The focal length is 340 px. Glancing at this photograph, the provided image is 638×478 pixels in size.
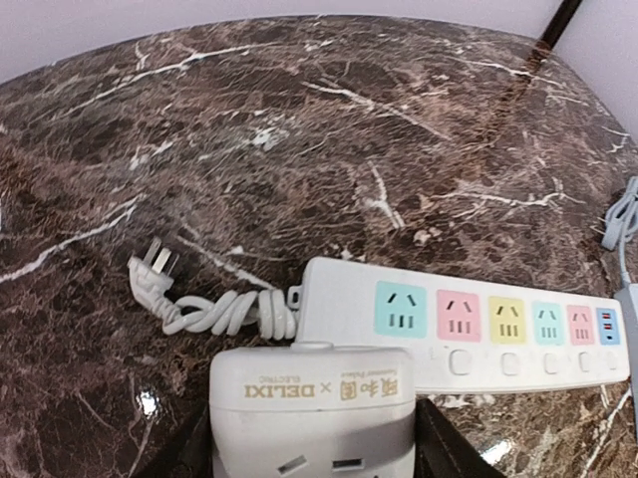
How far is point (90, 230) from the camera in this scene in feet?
0.761

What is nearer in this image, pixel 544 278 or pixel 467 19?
pixel 544 278

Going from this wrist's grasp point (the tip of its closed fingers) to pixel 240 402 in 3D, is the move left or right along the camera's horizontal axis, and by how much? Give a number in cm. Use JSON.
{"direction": "left", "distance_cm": 2.0}

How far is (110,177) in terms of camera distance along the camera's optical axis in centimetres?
25.7

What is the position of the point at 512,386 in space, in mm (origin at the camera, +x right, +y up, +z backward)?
(134, -97, -186)

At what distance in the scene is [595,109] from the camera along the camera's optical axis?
46.0cm

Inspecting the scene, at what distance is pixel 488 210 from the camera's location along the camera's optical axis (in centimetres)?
29.0

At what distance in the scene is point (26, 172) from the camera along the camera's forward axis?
248mm

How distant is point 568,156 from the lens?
360mm

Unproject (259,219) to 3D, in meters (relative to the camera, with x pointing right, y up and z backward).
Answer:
(-0.038, 0.016, -0.255)

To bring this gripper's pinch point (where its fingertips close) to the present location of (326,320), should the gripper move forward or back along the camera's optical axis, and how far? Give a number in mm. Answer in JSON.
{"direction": "forward", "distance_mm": 102}

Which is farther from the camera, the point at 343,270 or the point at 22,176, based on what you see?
the point at 22,176

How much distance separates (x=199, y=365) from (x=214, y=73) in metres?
0.296

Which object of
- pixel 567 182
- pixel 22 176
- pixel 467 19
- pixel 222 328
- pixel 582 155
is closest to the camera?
pixel 222 328

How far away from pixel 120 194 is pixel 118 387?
152 mm

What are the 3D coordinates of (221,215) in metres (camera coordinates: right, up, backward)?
(-0.067, 0.019, -0.253)

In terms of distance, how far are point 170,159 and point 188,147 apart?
0.77 inches

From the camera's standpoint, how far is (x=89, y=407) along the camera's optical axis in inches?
6.86

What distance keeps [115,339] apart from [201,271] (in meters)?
0.079

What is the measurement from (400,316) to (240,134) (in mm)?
205

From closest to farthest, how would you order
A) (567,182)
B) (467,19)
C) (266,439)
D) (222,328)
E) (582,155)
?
1. (266,439)
2. (222,328)
3. (567,182)
4. (582,155)
5. (467,19)

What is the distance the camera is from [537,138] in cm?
36.3

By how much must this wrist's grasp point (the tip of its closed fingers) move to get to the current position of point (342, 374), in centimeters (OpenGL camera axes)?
(0.5, 2.1, 1.2)

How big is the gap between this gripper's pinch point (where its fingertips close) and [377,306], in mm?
117

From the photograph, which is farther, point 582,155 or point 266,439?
point 582,155

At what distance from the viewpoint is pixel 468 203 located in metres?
0.290

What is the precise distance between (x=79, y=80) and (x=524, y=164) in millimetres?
533
